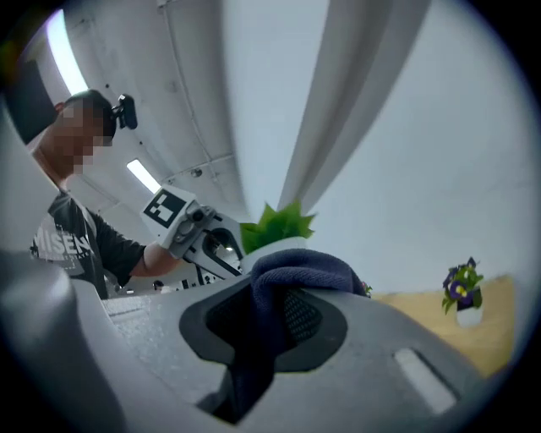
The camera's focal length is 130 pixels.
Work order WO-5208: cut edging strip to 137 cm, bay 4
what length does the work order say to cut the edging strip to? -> The edging strip should be cut to 137 cm.
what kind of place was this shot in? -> It's an indoor room with white walls and strip lights on the ceiling.
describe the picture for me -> A fisheye gripper view shows a dark blue cloth at the jaws, potted plants behind it, and a person on the left with a marker-tagged gripper device on their arm.
What's the 3D distance the dark blue cloth at column 292, row 275 to point column 179, row 126? Tell me briefly. -> Looks like 2.322m.
Guess how far point column 193, row 121 is from the lens. Tell me briefly. -> I'd say 1.420m.
How far back from the lens is the dark blue cloth at column 292, row 275? Tell me briefly. -> I'd estimate 0.077m.
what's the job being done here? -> handling a cloth with grippers
